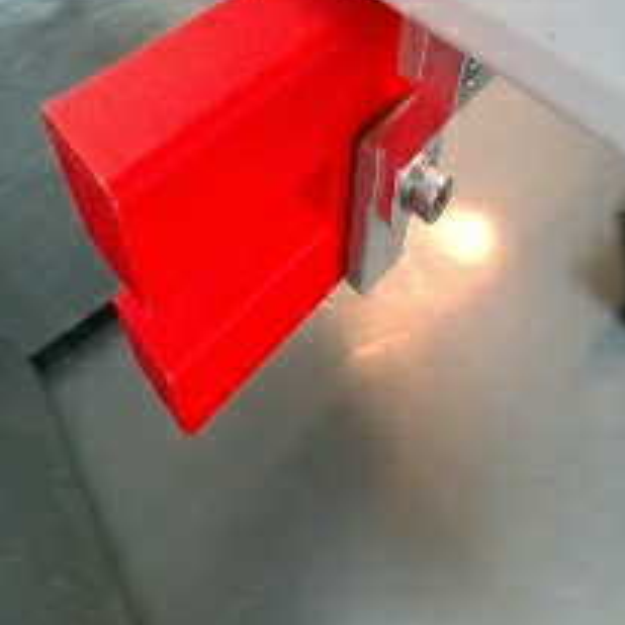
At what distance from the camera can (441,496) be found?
0.17 m

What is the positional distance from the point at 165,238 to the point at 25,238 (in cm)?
13.0

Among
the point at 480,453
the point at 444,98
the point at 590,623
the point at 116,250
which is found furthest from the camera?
the point at 480,453

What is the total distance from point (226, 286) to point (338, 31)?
0.05 meters

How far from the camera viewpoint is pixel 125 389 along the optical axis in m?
0.19

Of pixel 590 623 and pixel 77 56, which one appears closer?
pixel 590 623

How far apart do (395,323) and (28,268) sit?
149 millimetres

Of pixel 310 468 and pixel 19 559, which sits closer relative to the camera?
pixel 19 559

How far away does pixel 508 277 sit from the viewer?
0.710 feet

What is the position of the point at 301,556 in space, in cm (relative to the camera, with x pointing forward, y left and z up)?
(15.8, 0.4, -6.1)

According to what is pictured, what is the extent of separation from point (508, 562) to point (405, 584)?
35 mm

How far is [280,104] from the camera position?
91 mm

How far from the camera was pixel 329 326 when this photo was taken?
0.666ft

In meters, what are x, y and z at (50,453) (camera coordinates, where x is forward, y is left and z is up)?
(0.160, 0.090, -0.036)

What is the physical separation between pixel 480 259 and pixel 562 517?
92 millimetres

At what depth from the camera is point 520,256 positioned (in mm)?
222

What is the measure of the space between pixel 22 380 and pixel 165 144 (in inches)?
5.16

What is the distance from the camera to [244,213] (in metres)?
0.10

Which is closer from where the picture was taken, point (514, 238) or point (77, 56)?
point (77, 56)

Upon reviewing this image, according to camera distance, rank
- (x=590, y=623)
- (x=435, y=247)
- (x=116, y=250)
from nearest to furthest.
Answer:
(x=116, y=250) → (x=590, y=623) → (x=435, y=247)

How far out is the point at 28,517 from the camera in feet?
0.46

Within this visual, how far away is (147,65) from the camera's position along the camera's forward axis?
88mm

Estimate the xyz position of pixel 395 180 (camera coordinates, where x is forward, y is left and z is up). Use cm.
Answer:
(11.7, -2.0, 2.4)
